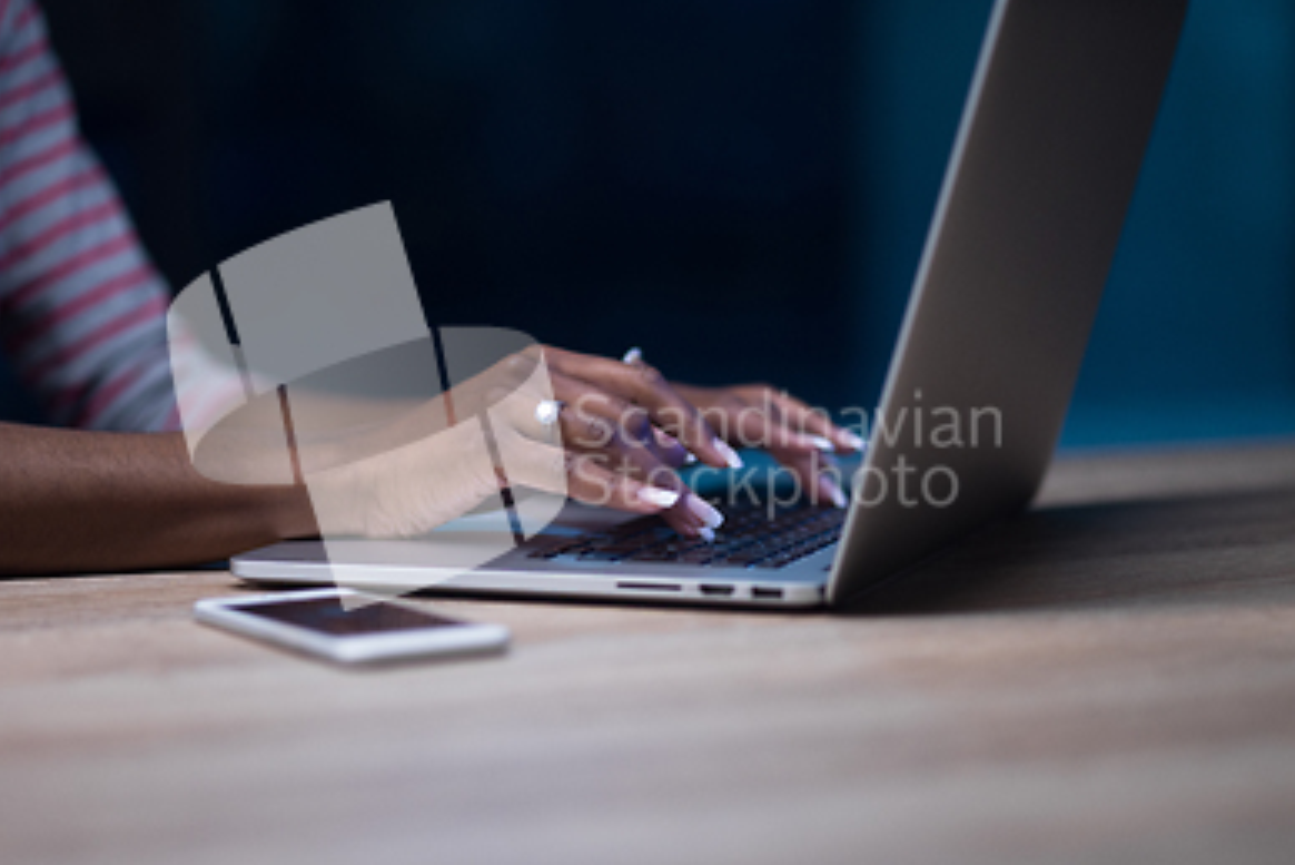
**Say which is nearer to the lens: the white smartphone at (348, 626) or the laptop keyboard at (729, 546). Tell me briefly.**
The white smartphone, I think.

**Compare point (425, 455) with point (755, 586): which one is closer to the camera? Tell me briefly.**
Looks like point (755, 586).

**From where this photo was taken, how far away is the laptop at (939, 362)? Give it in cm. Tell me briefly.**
Roughly 85.3 cm from the viewpoint.

